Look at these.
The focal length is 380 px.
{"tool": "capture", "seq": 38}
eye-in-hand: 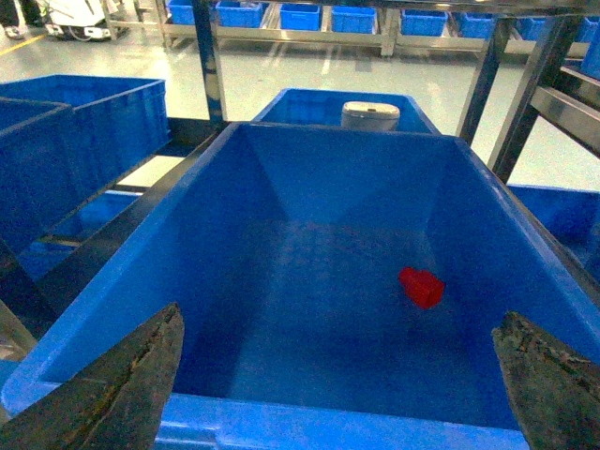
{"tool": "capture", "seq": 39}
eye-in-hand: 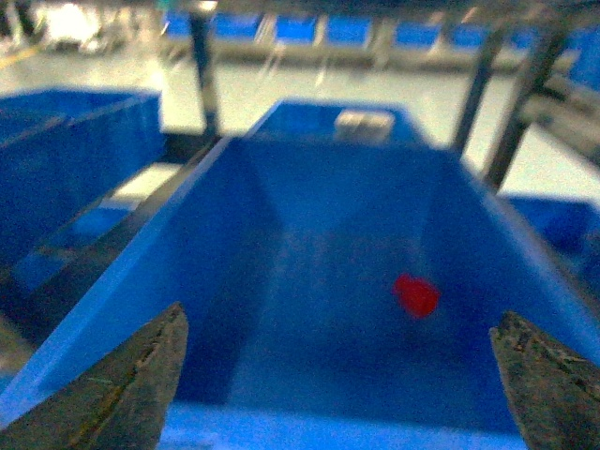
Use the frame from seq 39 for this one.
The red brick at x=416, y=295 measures 0.066 meters across.
